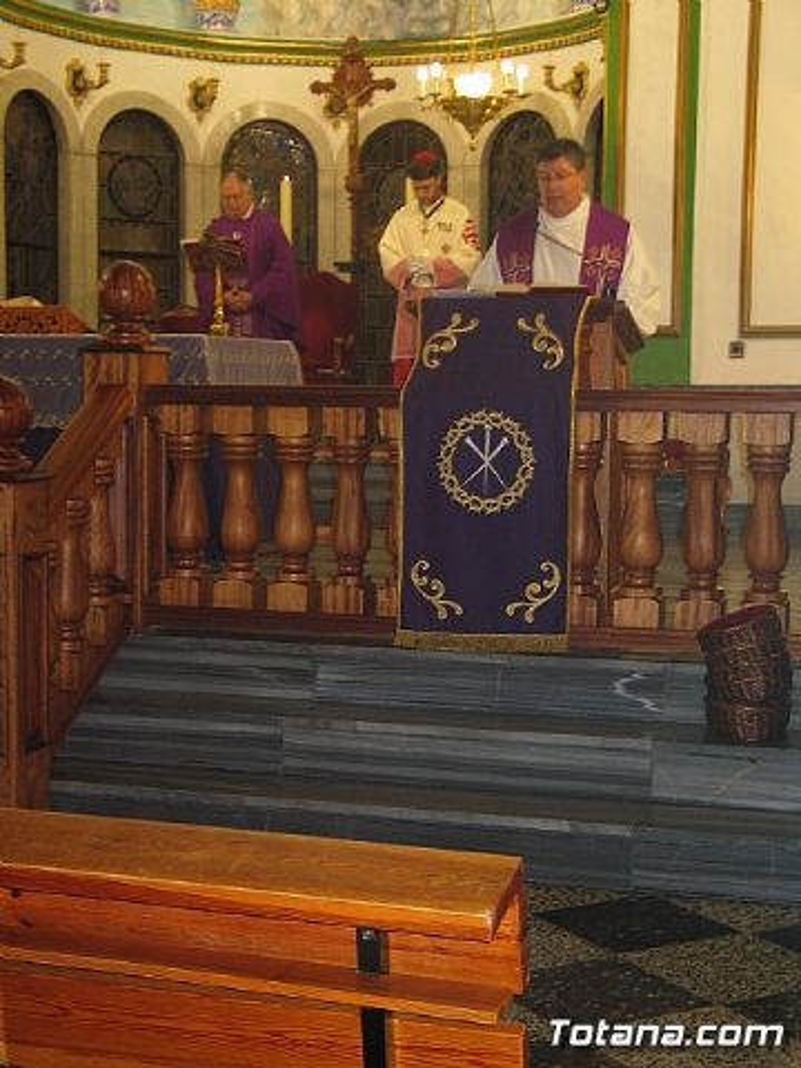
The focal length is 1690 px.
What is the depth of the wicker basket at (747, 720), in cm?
480.5
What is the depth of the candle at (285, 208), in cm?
971.1
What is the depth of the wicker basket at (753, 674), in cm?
480.9
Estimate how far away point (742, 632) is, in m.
4.80
